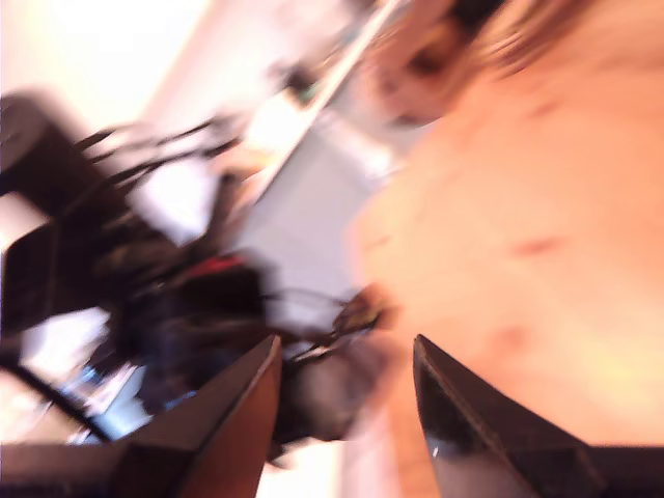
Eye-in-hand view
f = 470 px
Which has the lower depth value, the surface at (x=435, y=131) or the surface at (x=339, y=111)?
The surface at (x=435, y=131)
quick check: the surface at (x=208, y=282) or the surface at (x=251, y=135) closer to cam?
The surface at (x=208, y=282)
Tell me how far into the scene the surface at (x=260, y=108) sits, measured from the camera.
2374 mm
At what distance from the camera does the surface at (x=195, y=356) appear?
218 mm
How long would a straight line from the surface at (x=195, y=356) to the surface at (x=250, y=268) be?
48 mm
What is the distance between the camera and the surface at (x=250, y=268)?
227 mm
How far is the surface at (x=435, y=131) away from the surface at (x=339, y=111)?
1290 mm
